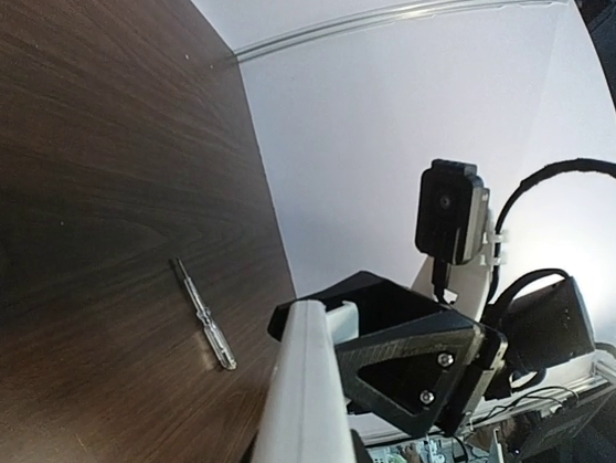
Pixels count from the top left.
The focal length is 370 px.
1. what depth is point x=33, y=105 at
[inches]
7.3
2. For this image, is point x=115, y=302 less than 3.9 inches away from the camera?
No.
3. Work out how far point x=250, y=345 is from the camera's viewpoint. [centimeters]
45.8
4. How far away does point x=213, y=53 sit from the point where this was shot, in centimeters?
62.0
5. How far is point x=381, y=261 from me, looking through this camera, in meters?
0.814
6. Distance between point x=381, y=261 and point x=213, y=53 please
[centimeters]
55.4
